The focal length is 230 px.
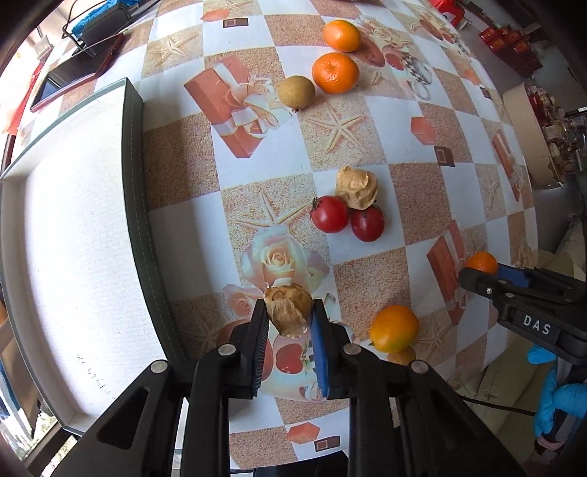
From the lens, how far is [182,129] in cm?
13.6

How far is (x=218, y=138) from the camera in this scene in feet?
0.457

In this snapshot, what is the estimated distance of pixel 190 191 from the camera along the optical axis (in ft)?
0.459

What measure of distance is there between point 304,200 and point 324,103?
0.274 ft

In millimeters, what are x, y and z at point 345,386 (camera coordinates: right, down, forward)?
(20, 47, 66)

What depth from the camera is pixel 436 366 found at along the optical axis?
0.569ft

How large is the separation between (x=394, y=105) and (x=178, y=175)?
0.627 ft

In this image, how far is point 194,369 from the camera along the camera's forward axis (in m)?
0.071

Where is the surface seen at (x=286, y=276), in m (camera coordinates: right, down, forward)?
(-0.001, 0.017, 0.150)

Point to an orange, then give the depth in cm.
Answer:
(394, 328), 13.8 cm

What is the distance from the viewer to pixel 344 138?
0.151m

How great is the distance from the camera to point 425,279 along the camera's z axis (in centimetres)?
16.6

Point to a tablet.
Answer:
(73, 76)

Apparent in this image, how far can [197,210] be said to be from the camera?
0.141 m

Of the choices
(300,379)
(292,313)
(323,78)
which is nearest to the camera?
(292,313)

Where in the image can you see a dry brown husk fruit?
(288,310)

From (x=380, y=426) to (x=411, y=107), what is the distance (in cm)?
23.5

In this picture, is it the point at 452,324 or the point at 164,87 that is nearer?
the point at 164,87

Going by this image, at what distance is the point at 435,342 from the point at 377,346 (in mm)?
85

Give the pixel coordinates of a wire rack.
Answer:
(98, 26)

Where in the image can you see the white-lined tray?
[73, 228]

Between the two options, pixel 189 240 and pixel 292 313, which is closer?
pixel 292 313

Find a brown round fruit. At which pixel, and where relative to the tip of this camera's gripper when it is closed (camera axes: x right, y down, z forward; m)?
(295,93), offset (0.005, -0.141, -0.006)
